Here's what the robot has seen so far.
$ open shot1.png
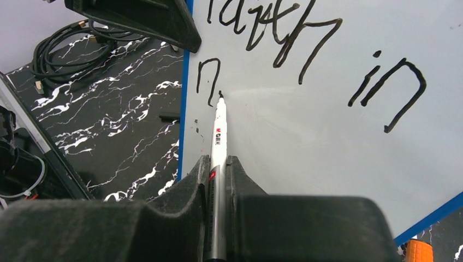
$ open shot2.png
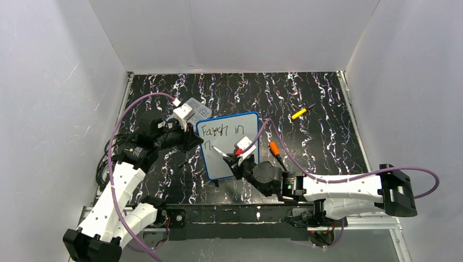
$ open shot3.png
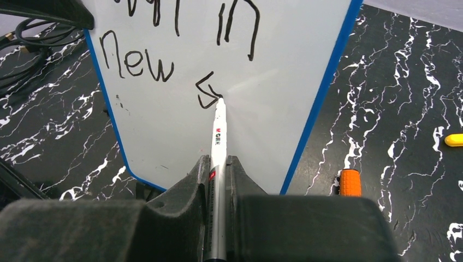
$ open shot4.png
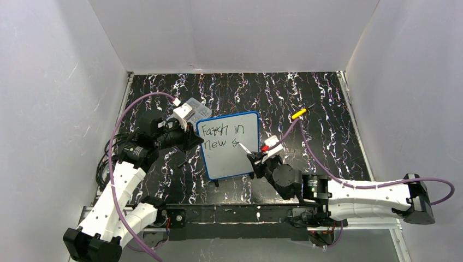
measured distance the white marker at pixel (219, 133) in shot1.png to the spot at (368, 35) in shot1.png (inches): 4.0
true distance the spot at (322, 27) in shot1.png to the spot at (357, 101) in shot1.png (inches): 1.9
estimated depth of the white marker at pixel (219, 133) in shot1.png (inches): 6.2
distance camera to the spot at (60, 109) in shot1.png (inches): 16.8
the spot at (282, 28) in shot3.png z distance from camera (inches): 5.7
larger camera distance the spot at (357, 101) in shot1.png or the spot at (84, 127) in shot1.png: spot at (84, 127) in shot1.png
